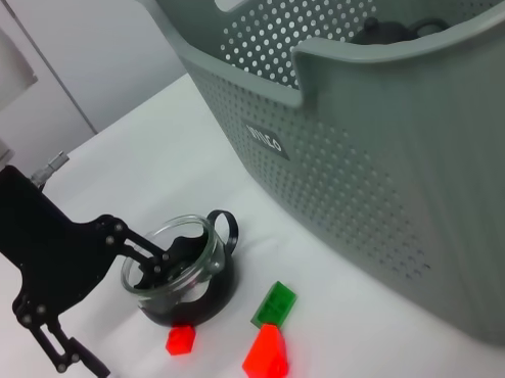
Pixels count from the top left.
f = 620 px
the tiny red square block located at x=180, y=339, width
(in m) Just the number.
0.019
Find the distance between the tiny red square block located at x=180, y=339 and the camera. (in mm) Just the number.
422
